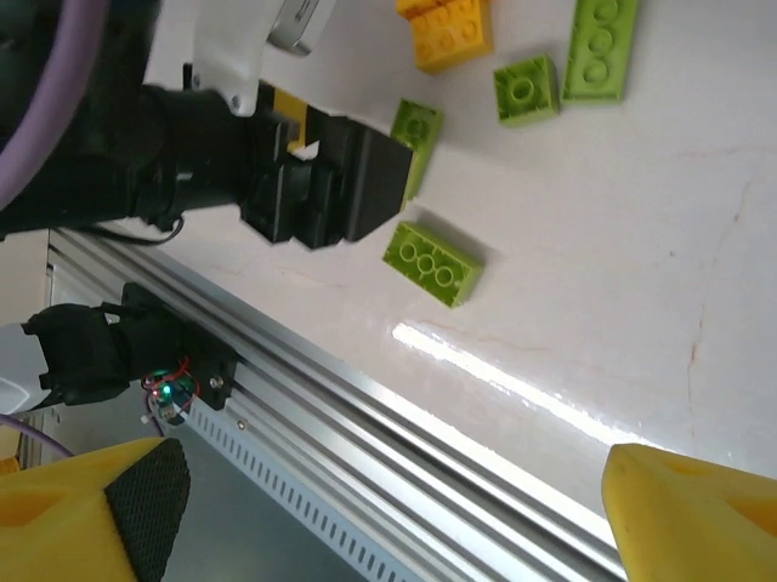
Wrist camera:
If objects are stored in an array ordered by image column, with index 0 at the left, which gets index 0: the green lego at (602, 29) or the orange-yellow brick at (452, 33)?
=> the orange-yellow brick
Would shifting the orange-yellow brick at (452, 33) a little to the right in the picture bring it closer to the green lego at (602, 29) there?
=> yes
